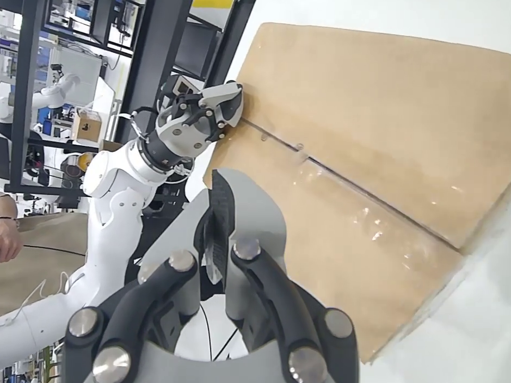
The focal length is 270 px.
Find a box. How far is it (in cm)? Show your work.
Position in the image: (88, 122)
Opposite edges: (73, 124), (101, 127)
Size in the image = √((101 − 73)² + (127 − 124)²) = 28 px
True size ≈ 18.6 cm
Distance from the camera = focal length × true size ÷ size in the image = 270 × 18.6 ÷ 28 = 179.4 cm
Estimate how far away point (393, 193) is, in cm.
19.1
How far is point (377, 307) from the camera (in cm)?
19.4
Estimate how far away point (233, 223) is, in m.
0.095
